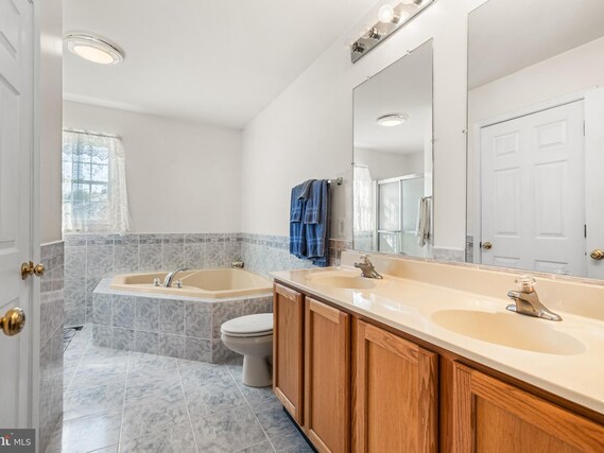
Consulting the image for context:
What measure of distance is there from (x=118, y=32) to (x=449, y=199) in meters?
2.41

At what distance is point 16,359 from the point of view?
0.92 metres

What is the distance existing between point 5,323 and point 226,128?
3.76 meters

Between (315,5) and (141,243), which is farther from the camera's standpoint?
(141,243)

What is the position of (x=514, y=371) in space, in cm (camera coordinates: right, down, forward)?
(43, 30, 61)

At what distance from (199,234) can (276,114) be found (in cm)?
185

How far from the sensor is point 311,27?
6.59 ft

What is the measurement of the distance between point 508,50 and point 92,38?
100 inches

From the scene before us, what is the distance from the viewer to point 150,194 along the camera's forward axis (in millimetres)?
3619

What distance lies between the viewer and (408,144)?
1.64 m

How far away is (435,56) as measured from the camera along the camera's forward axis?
147 cm

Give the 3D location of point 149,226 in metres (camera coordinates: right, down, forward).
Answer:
(-1.85, 0.00, 3.61)

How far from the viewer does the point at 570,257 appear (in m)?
1.00

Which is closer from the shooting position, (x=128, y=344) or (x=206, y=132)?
(x=128, y=344)

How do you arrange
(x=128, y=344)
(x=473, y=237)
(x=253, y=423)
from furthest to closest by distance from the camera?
(x=128, y=344)
(x=253, y=423)
(x=473, y=237)

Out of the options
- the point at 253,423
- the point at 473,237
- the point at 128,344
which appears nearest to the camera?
the point at 473,237

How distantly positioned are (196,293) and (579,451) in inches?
101

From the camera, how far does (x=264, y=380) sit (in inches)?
83.9

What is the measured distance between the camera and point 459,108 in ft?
4.46

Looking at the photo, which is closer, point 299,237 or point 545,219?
point 545,219

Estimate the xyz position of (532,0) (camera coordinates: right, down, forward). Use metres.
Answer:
(0.87, -0.86, 1.13)

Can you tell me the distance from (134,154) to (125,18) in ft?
6.19

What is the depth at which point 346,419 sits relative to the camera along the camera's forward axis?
1.16 m
